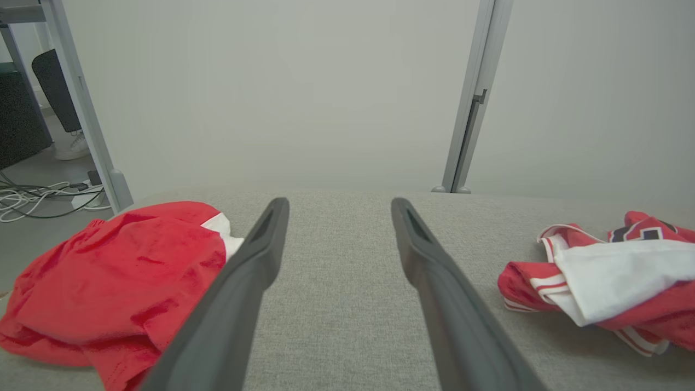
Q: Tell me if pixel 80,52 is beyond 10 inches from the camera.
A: yes
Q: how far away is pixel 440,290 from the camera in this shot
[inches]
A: 2.8
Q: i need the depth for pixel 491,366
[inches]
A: 2.2
